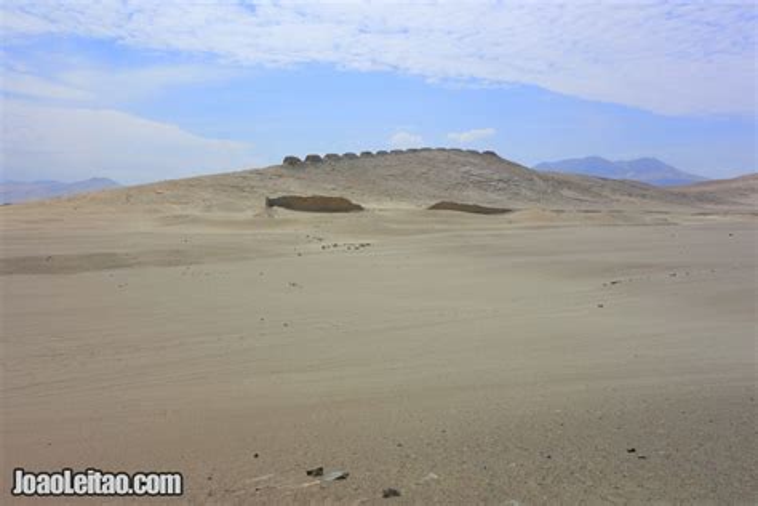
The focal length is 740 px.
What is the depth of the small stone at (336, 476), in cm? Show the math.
Edges: (323, 478), (349, 474)
Actual size ≈ 12.3 cm
Apparent size = √((349 − 323)² + (478 − 474)²) = 26 px
Distance from the camera = focal length × actual size ÷ apparent size = 740 × 12.3 ÷ 26 = 350.1 cm
